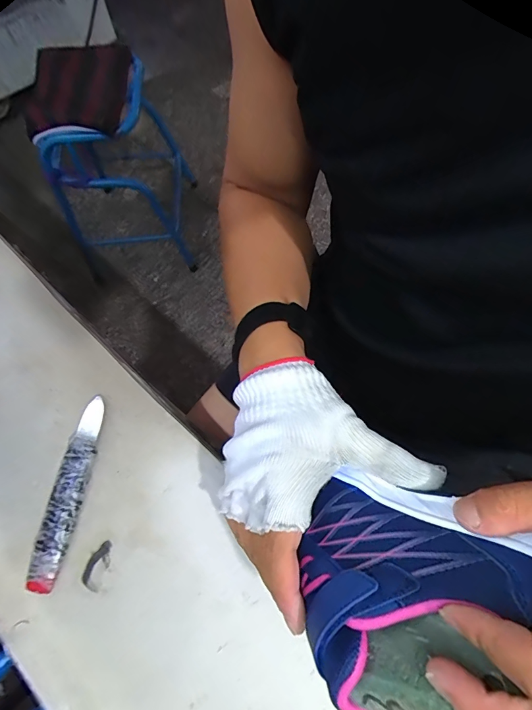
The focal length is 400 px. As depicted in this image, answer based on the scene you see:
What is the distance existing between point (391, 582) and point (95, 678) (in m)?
0.262

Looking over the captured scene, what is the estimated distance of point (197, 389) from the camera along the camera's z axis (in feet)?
3.842

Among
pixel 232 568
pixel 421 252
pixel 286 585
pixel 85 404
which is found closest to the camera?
pixel 286 585

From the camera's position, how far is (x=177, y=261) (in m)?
1.350

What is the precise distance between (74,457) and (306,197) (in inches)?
13.48

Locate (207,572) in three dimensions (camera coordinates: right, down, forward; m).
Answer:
(-0.051, 0.188, 0.343)

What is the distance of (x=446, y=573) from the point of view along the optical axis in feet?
0.669

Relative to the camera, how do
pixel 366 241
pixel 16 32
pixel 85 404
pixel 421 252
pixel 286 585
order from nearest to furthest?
1. pixel 286 585
2. pixel 421 252
3. pixel 366 241
4. pixel 85 404
5. pixel 16 32

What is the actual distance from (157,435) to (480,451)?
0.340 meters

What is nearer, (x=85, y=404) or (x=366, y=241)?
(x=366, y=241)

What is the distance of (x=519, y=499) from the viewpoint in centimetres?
20.0

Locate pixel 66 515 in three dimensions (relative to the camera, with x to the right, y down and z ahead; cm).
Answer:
(-17.5, 14.0, 34.7)

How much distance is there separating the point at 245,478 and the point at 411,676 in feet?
0.451

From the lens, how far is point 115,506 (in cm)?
36.4

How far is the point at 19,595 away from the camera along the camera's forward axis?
1.106ft

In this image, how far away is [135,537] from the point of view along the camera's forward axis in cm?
35.6

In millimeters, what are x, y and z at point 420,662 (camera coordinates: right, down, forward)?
(75, 148, 192)

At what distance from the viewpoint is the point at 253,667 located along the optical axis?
12.50 inches

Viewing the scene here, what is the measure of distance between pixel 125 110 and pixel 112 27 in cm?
110.4

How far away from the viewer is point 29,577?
13.14 inches

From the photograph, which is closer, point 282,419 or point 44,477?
point 282,419

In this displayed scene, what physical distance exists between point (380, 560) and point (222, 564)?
171mm

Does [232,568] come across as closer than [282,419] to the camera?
No
